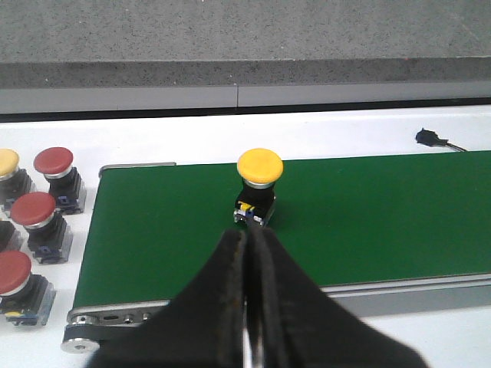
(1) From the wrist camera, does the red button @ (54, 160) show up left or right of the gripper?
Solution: left
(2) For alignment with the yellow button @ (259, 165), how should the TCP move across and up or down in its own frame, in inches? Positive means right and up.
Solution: (0.6, -1.4)
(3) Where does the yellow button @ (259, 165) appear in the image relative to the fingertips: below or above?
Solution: above
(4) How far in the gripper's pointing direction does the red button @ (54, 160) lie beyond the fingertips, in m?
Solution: 0.278
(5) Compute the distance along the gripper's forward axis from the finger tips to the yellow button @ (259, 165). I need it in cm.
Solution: 19.6
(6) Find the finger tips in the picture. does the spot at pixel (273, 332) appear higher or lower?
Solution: lower
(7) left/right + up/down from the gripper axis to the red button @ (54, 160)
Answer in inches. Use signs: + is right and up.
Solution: (-7.7, -2.3)
